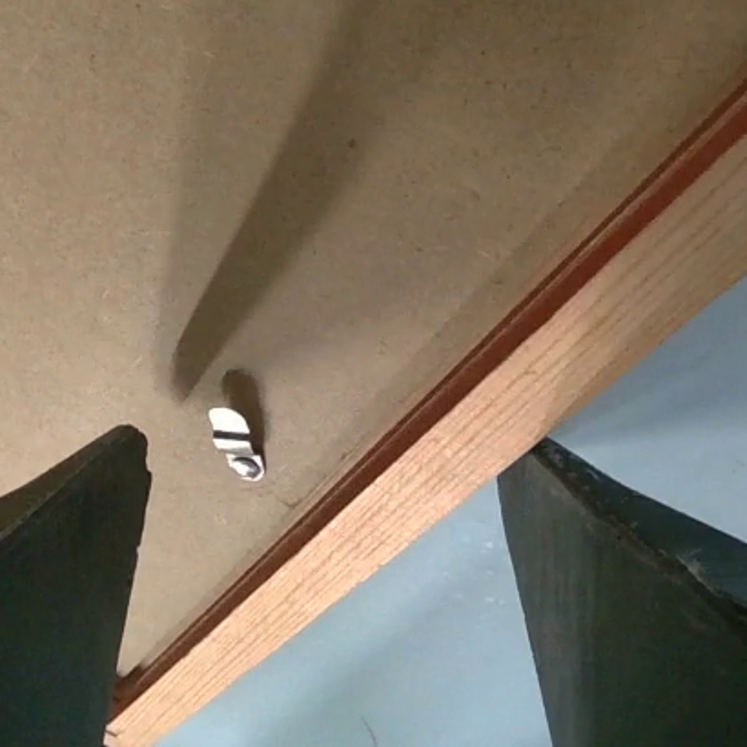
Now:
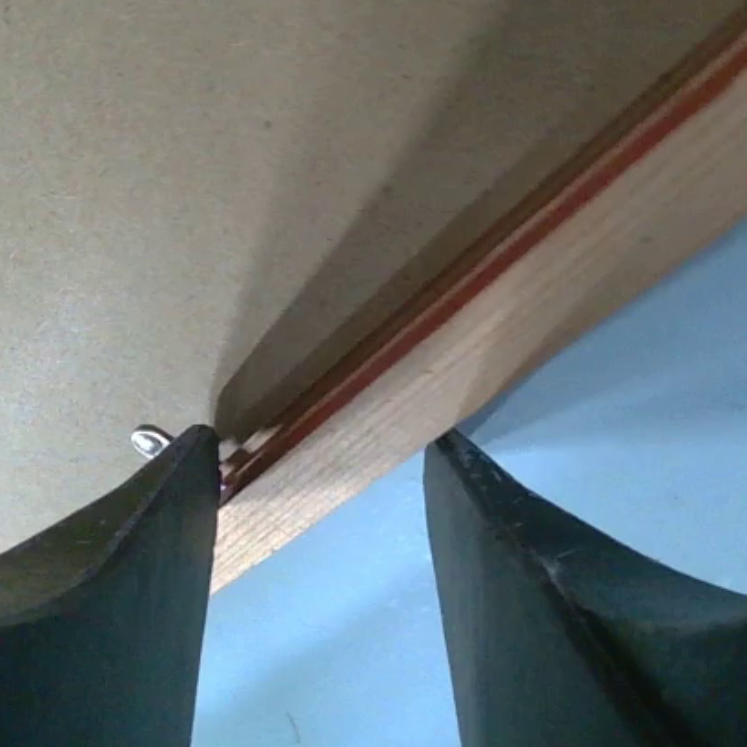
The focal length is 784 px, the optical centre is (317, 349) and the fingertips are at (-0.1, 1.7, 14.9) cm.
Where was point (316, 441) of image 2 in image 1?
[418, 452]
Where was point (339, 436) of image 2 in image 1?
[443, 445]
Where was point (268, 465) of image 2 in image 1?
[372, 479]
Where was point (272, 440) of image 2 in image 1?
[373, 452]
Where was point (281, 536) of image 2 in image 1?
[388, 550]
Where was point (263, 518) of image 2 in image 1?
[368, 533]
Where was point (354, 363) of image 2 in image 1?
[448, 370]
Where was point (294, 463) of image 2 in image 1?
[396, 475]
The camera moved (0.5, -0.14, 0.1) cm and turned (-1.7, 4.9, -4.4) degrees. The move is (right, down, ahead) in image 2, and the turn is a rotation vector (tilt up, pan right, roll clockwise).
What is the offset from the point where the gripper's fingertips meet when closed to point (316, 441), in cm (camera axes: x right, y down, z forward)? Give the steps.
Match in image 1: (418, 452)
Lens distortion: small
Corrected for the turn = (418, 452) rotated by (1.7, -4.9, 4.4) degrees = (343, 433)
Disparity in x = 343 - 316 = 27 px
Pixels from centre = 343 - 317 = 26 px
Depth = (focal length * move right - pixels from centre * move ahead) / disparity = (784 * 0.5 - 26 * 0.1) / 27 = (392 - 2.6) / 27 = 389.4 / 27 = 14.4 cm
Right of the camera = (x - centre x) * depth / focal length = (316 - 317) * 14.4 / 784 = 0.0 cm
Down from the camera = (y - centre y) * depth / focal length = (441 - 349) * 14.4 / 784 = 1.7 cm
From the fingertips = (right, down, depth) - fingertips = (0.0, 1.7, 14.4) - (-0.1, 1.7, 14.9) = (0.1, 0.0, -0.5) cm
Would the fingertips close on that exact spot? yes
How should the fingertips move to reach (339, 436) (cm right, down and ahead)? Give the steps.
Match in image 1: (443, 445)
Lens distortion: small
Corrected for the turn = (443, 445) rotated by (1.7, -4.9, 4.4) degrees = (368, 427)
Disparity in x = 368 - 339 = 29 px
Pixels from centre = 368 - 317 = 51 px
Depth = (focal length * move right - pixels from centre * move ahead) / disparity = (784 * 0.5 - 51 * 0.1) / 29 = (392 - 5.1) / 29 = 386.9 / 29 = 13.3 cm
Right of the camera = (x - centre x) * depth / focal length = (339 - 317) * 13.3 / 784 = 0.4 cm
Down from the camera = (y - centre y) * depth / focal length = (436 - 349) * 13.3 / 784 = 1.5 cm
From the fingertips = (right, down, depth) - fingertips = (0.4, 1.5, 13.3) - (-0.1, 1.7, 14.9) = (0.5, -0.2, -1.6) cm
Would the fingertips close on that exact spot? maybe
